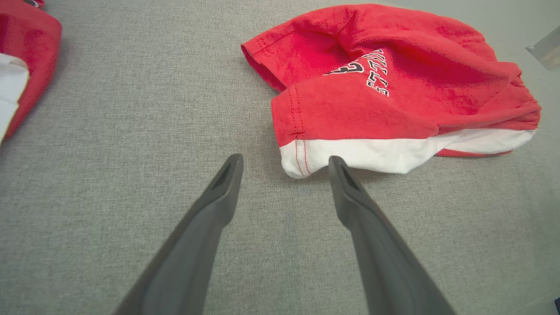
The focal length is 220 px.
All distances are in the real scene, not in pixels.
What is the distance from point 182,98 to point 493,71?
28.3 centimetres

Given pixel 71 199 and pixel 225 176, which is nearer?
pixel 225 176

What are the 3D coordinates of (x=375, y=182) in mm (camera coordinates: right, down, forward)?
(83, 27, 182)

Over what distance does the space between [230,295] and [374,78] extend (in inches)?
7.23

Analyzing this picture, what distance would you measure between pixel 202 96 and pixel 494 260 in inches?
12.07

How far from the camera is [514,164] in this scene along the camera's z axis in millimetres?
235

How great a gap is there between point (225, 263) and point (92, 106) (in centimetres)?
15.2

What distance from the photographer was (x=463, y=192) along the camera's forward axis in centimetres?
20.0

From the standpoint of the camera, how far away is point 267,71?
0.639ft

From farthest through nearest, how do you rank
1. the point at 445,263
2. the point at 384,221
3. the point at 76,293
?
the point at 445,263
the point at 76,293
the point at 384,221

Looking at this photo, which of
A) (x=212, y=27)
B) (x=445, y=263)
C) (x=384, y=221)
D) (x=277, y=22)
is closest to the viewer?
(x=384, y=221)

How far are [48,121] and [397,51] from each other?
288 mm

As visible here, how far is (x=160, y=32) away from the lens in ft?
0.667

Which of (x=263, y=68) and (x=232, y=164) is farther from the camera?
(x=263, y=68)

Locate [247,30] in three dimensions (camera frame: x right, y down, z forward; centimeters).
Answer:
(-3.4, -13.2, 23.0)

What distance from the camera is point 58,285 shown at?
11.4 cm

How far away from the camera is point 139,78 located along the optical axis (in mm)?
175

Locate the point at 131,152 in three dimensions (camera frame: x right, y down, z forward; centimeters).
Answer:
(-10.4, 0.1, 14.9)

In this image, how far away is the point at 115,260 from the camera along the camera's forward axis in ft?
0.411

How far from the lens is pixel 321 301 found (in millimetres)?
145

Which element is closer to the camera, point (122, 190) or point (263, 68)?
point (122, 190)

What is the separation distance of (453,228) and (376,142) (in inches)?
4.89

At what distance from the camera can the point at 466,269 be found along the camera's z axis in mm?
178
